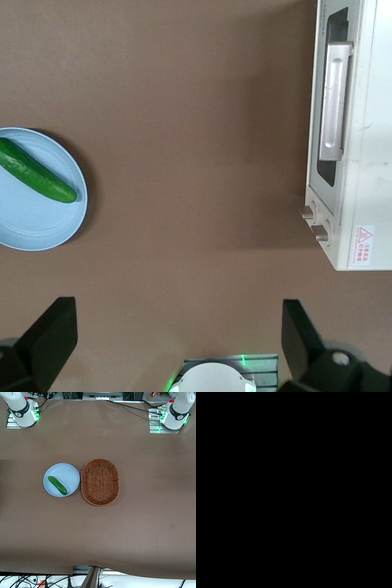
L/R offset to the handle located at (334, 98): right by 15.2 centimeters
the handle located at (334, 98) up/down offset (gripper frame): up by 11.4 centimeters
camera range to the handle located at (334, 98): 39.4 centimeters
